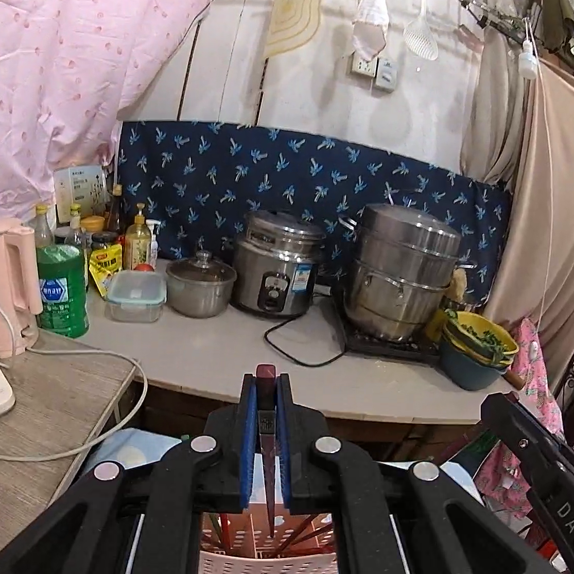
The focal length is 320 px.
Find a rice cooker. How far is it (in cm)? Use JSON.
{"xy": [278, 255], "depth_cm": 78.5}
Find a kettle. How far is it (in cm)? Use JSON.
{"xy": [3, 248], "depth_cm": 38.8}
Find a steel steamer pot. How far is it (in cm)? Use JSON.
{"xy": [406, 255], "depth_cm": 67.4}
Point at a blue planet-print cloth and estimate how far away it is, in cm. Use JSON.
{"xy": [120, 448], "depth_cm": 43.5}
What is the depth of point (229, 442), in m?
0.085
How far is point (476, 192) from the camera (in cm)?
89.8
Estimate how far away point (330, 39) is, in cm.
84.1
